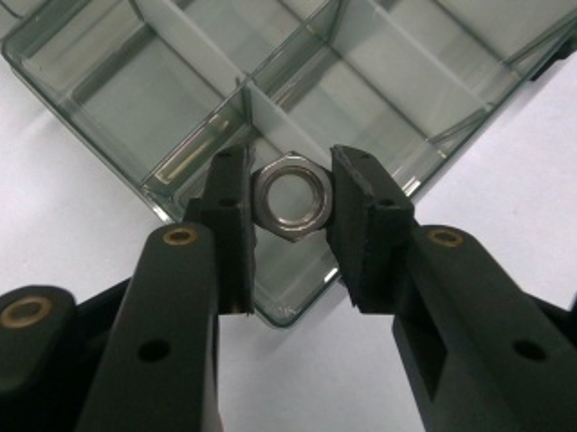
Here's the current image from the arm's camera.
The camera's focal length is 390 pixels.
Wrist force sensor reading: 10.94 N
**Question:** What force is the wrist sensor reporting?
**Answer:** The wrist sensor reports 10.94 N.

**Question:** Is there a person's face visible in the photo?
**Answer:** No, there isn't.

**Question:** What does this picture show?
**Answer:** A black two-fingered gripper holds a metal hex nut above a clear divided box on a white surface.

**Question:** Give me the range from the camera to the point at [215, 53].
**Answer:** 0.146 metres

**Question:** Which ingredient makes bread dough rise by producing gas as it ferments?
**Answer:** Yeast

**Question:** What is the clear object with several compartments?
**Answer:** It is a transparent plastic organizer box.

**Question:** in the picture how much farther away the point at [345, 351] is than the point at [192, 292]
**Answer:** 0.097 metres

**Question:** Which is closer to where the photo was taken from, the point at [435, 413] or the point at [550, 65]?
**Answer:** The point at [435, 413]

